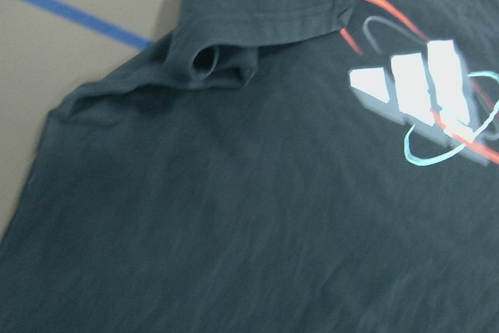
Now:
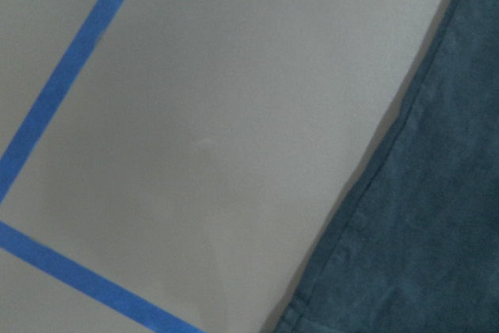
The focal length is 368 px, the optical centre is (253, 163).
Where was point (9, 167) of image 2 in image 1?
out of view
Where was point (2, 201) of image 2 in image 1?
out of view
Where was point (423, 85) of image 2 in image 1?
out of view
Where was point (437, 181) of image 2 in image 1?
out of view
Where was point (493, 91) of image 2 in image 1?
out of view
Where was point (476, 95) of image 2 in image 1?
out of view
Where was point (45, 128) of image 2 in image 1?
out of view
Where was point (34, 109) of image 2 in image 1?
out of view
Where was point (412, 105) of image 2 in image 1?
out of view
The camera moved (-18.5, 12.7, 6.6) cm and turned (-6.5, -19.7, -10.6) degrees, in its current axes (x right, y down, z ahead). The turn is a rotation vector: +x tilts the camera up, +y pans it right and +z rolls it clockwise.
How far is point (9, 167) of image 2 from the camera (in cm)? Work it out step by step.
Match in image 1: out of view, so can't triangulate
Estimated depth: about 15.9 cm
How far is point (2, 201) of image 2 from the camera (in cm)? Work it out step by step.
Match in image 1: out of view, so can't triangulate
Estimated depth: about 15.9 cm
